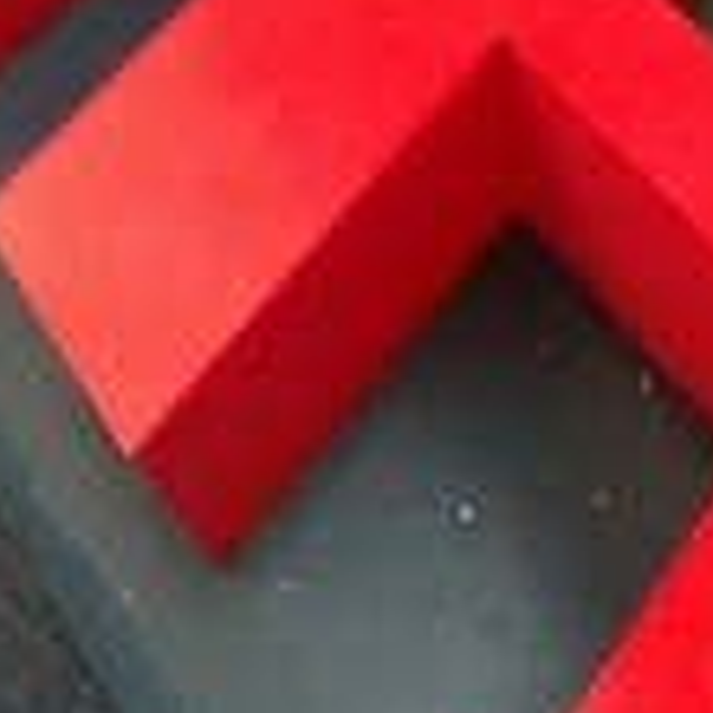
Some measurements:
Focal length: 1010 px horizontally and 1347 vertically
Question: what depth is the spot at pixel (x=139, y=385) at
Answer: 4.2 inches

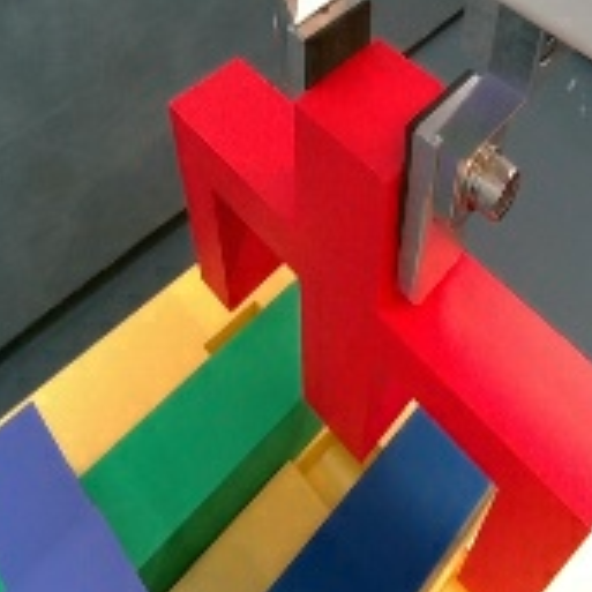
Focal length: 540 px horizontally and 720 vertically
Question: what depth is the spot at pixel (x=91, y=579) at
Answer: 5.5 inches

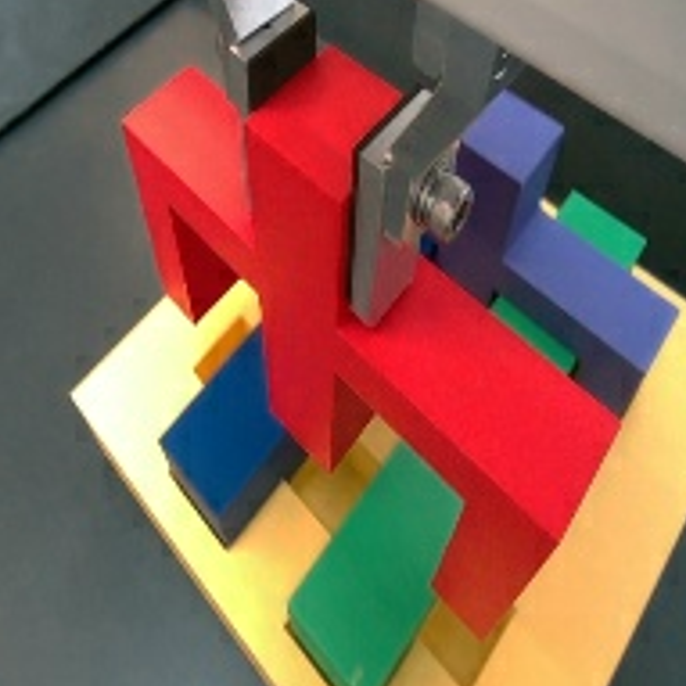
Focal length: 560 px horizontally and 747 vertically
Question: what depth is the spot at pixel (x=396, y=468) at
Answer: 8.6 inches

